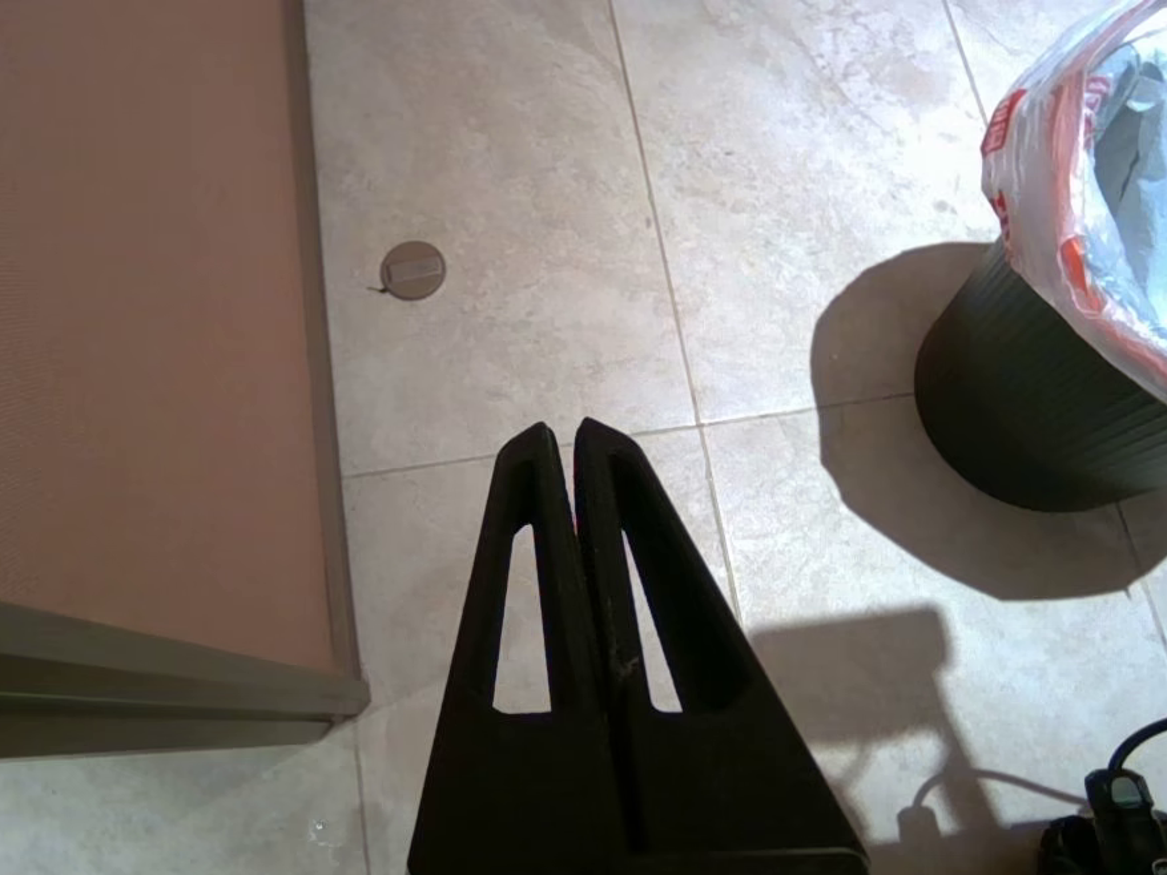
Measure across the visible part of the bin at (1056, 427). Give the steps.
Physical size: about 17.8 cm
Edges: (936, 322), (1133, 495)
Apparent size = sqrt((1133 - 936)^2 + (495 - 322)^2) = 262 px
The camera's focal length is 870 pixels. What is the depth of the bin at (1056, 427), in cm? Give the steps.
Depth = focal length * physical size / apparent size = 870 * 17.8 / 262 = 59.1 cm
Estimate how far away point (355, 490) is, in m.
0.72
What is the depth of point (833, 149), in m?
0.79
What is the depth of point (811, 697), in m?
0.65
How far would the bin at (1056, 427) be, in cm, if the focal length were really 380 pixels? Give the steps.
Depth = focal length * physical size / apparent size = 380 * 17.8 / 262 = 25.8 cm
